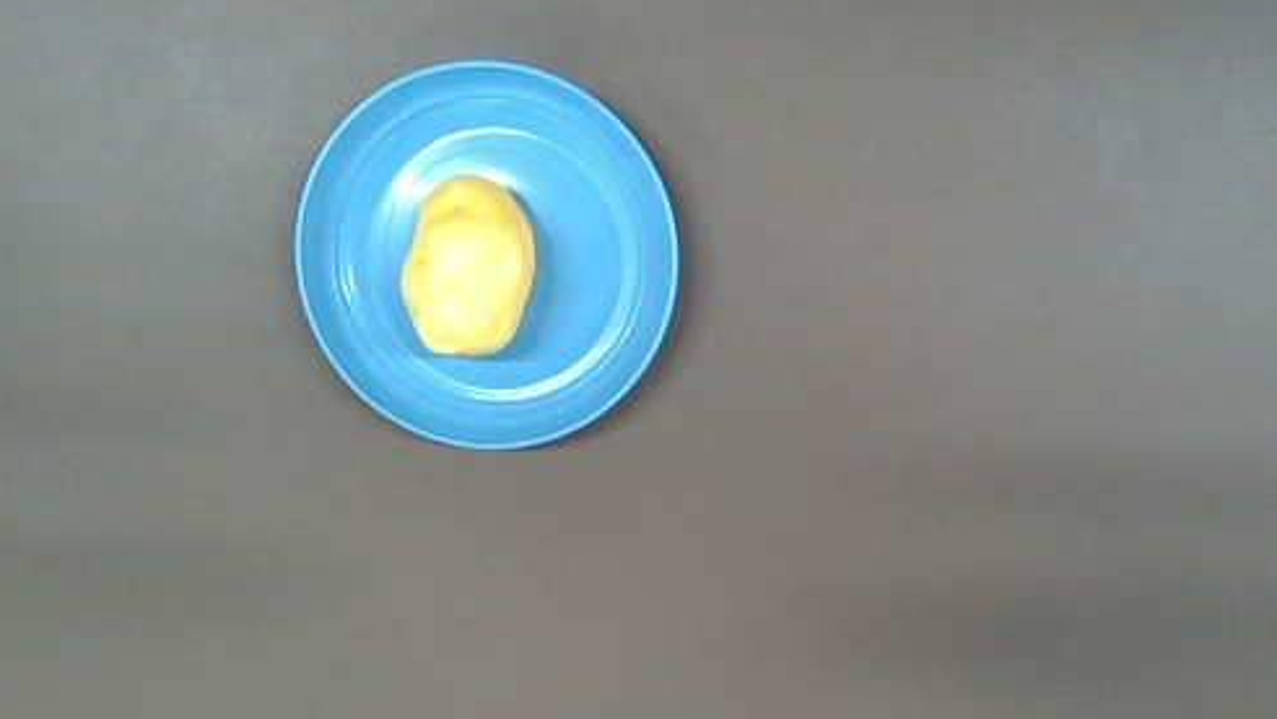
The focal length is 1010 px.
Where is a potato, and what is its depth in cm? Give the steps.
Location: (471, 266)
Opposite edges: (447, 353), (494, 183)
Size in pixels = sqrt((494 - 447)^2 + (353 - 183)^2) = 176 px
Actual size ≈ 8.8 cm
Distance = focal length * actual size / size in pixels = 1010 * 8.8 / 176 = 50.5 cm
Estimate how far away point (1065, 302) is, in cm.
54.5
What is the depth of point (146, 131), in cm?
53.2
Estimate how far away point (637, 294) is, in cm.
53.7
